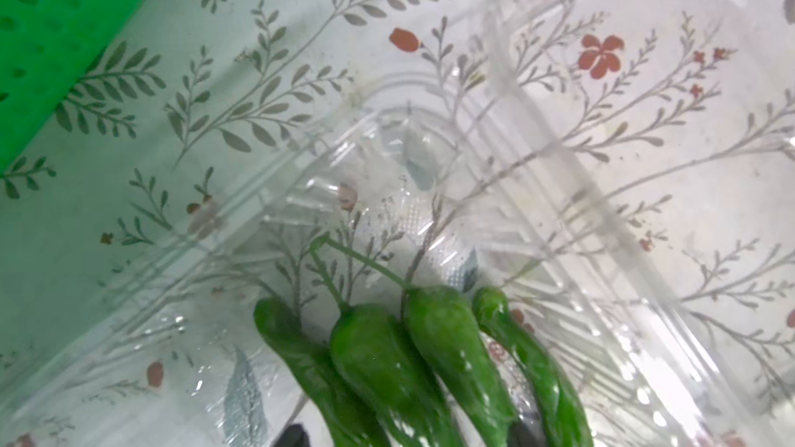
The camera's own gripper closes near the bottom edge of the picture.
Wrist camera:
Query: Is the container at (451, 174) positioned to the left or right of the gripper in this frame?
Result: right
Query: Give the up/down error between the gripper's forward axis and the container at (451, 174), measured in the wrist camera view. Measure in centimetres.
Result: up by 3.5
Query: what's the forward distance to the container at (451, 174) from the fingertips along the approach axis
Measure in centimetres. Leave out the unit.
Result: 6.5
